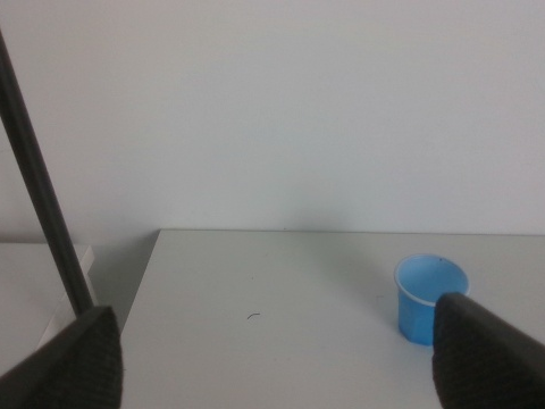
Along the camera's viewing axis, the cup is 21 in out.
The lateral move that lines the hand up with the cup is 6 in right.
